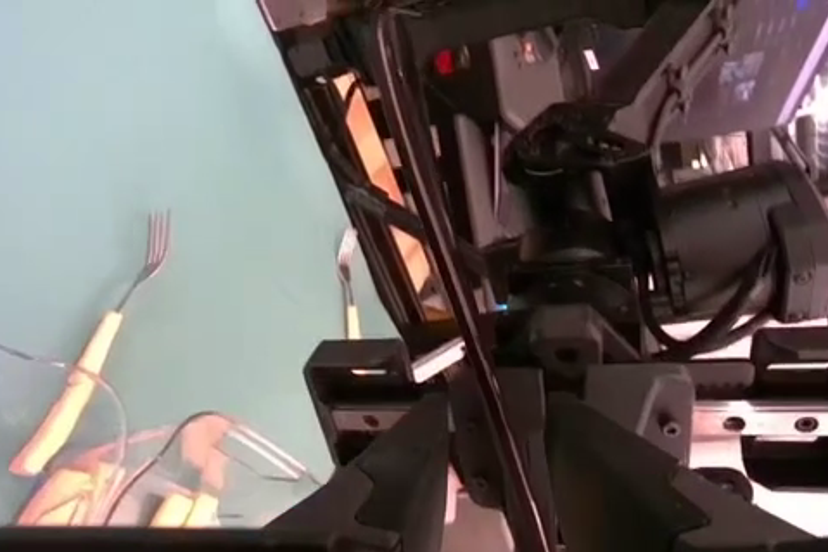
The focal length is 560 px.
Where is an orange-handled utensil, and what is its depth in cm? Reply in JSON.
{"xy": [47, 442], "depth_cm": 33.1}
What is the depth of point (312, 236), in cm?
60.7
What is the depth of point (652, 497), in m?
0.065
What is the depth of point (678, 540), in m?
0.057
